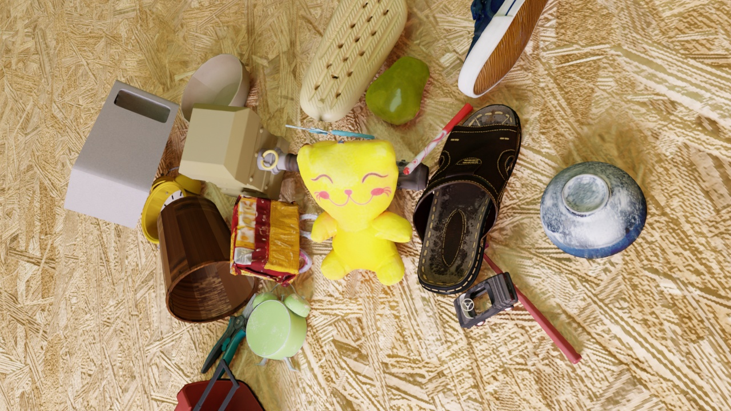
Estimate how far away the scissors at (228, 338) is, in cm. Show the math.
Edges: (256, 294), (202, 373)
True size parallel to the image plane ≈ 14.5 cm
Size in the image = √((256 − 202)² + (373 − 294)²) = 96 px
Focal length ≈ 520 px
Distance from the camera = focal length × true size ÷ size in the image = 520 × 14.5 ÷ 96 = 78.5 cm
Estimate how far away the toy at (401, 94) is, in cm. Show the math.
Edges: (420, 59), (380, 118)
True size parallel to the image plane ≈ 10.5 cm
Size in the image = √((420 − 380)² + (118 − 59)²) = 71 px
Distance from the camera = focal length × true size ÷ size in the image = 520 × 10.5 ÷ 71 = 76.9 cm
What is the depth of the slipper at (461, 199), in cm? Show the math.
Edges: (493, 104), (431, 291)
True size parallel to the image plane ≈ 24.3 cm
Size in the image = √((493 − 431)² + (291 − 104)²) = 197 px
Distance from the camera = focal length × true size ÷ size in the image = 520 × 24.3 ÷ 197 = 64.1 cm
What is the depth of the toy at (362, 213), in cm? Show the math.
Edges: (358, 140), (385, 285)
True size parallel to the image plane ≈ 18.8 cm
Size in the image = √((385 − 358)² + (285 − 140)²) = 147 px
Distance from the camera = focal length × true size ÷ size in the image = 520 × 18.8 ÷ 147 = 66.5 cm
